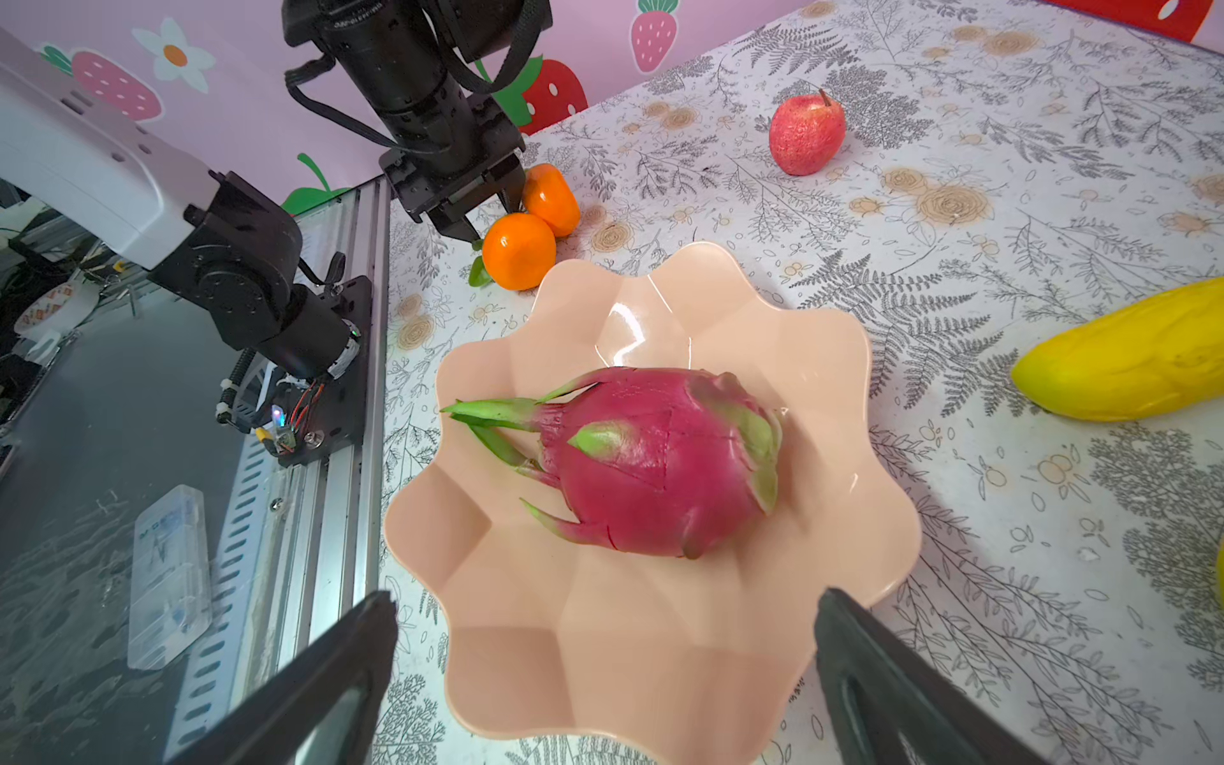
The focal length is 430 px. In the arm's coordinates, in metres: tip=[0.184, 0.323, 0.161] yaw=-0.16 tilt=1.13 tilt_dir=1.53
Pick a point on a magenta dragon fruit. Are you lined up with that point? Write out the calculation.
Magenta dragon fruit: pixel (660, 444)
Spot straight below the gripper: (663, 666)
Offset right in the picture ≈ 0.011 m
Offset up in the picture ≈ 0.069 m
Picture right, in the arm's axes = (cos(yaw), sin(yaw)) = (cos(-0.16), sin(-0.16)) = (0.987, -0.159)
Picture up, in the arm's axes = (-sin(yaw), cos(yaw)) = (0.159, 0.987)
Move = offset right * picture right + offset up * picture up = 0.011 * (0.987, -0.159) + 0.069 * (0.159, 0.987) = (0.022, 0.066) m
Goal = tip + move = (0.184, 0.323) + (0.022, 0.066) = (0.206, 0.389) m
Length of the move = sqrt(0.022^2 + 0.066^2) = 0.070 m
Lined up (within 0.02 m)? 0.070 >= 0.02, so no
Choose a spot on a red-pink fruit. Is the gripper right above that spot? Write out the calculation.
Red-pink fruit: pixel (809, 120)
Spot straight below the gripper: (663, 666)
Offset right in the picture ≈ 0.148 m
Offset up in the picture ≈ 0.334 m
Picture right, in the arm's axes = (cos(yaw), sin(yaw)) = (cos(-0.16), sin(-0.16)) = (0.987, -0.159)
Picture up, in the arm's axes = (-sin(yaw), cos(yaw)) = (0.159, 0.987)
Move = offset right * picture right + offset up * picture up = 0.148 * (0.987, -0.159) + 0.334 * (0.159, 0.987) = (0.199, 0.306) m
Goal = tip + move = (0.184, 0.323) + (0.199, 0.306) = (0.383, 0.629) m
Length of the move = sqrt(0.199^2 + 0.306^2) = 0.365 m
Lined up (within 0.02 m)? 0.365 >= 0.02, so no
